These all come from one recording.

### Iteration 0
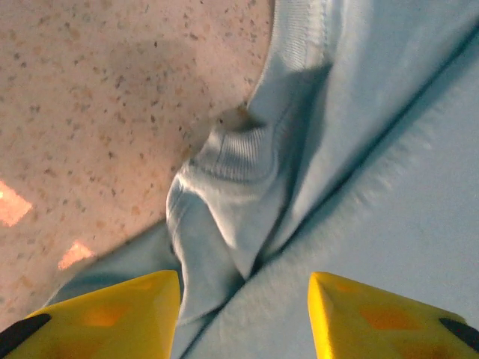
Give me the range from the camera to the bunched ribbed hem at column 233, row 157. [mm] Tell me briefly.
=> The bunched ribbed hem at column 233, row 157 sits about 128 millimetres away.
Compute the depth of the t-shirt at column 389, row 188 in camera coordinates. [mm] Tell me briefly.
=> Somewhere near 176 millimetres.
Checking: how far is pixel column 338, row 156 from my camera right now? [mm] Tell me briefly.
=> Somewhere near 155 millimetres.
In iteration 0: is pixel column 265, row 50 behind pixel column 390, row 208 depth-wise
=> no

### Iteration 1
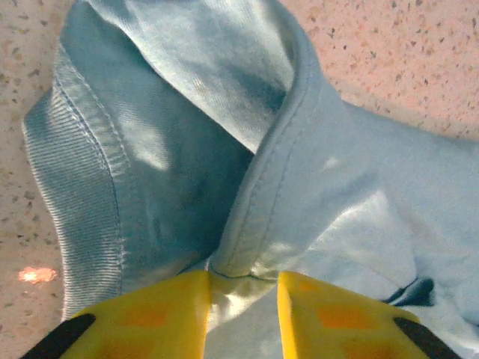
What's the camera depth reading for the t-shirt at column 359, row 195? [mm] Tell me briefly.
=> It's about 113 millimetres away.
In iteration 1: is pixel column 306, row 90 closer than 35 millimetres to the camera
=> no
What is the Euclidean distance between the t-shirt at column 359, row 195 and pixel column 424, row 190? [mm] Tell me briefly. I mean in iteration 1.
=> It comes to 43 millimetres.
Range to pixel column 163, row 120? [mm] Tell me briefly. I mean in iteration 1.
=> 96 millimetres or so.
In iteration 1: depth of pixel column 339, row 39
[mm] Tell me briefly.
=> Roughly 116 millimetres.
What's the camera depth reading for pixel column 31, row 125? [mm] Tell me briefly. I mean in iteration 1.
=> Close to 87 millimetres.
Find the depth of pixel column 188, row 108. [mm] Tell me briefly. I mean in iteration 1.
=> Around 99 millimetres.
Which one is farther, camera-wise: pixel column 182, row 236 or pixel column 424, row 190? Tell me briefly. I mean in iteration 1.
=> My answer is pixel column 424, row 190.
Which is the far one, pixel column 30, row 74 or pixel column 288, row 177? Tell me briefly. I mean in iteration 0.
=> I'd go with pixel column 288, row 177.
